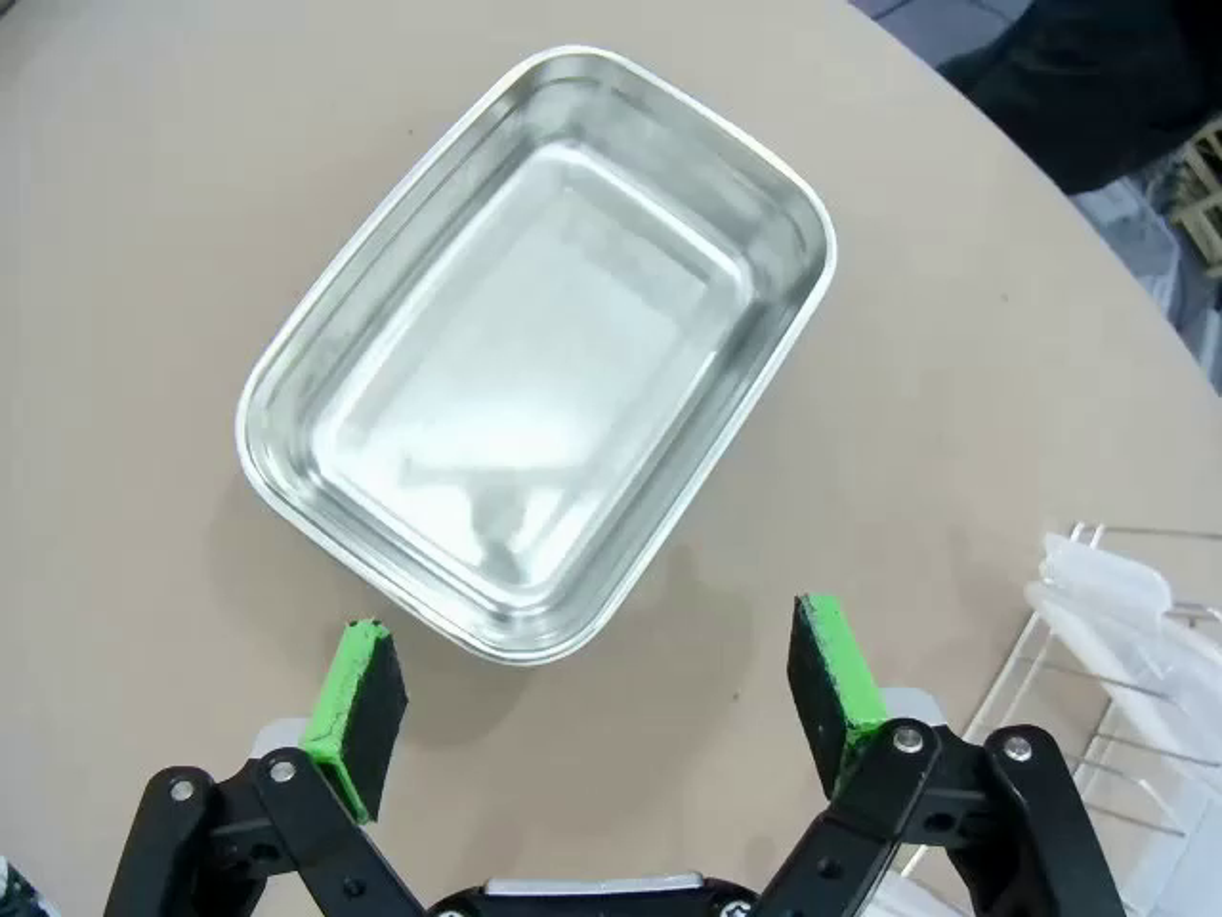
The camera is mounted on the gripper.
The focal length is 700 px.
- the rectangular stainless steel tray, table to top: 6cm.
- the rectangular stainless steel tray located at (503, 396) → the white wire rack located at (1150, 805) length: 44cm.
